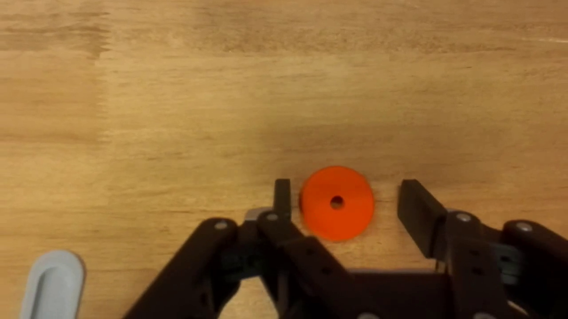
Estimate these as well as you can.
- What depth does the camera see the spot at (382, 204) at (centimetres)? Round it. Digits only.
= 17
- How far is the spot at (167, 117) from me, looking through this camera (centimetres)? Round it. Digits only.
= 17
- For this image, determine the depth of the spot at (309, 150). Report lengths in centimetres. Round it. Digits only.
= 17
